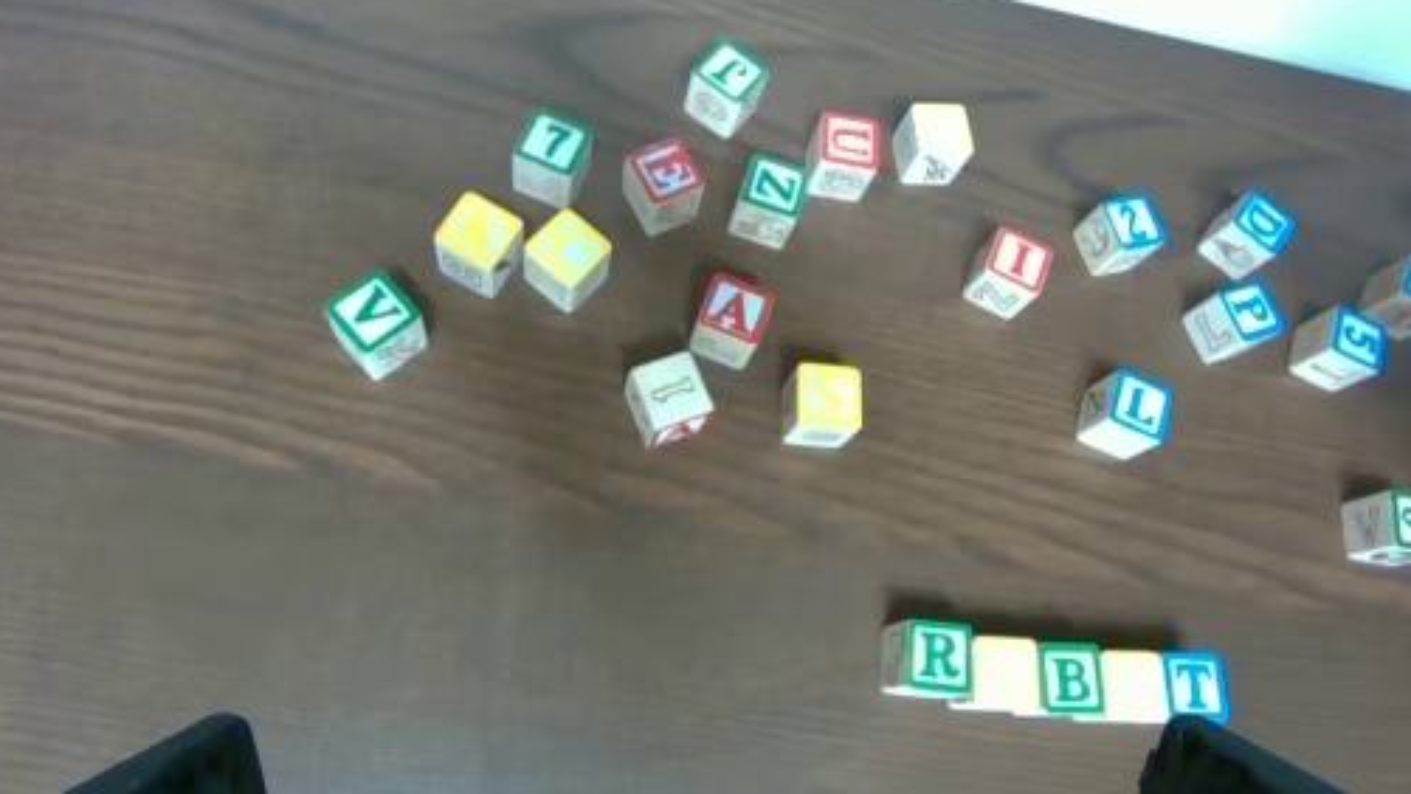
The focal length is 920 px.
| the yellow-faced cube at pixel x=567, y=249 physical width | 0.038 meters |
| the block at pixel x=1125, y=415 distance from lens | 0.440 meters |
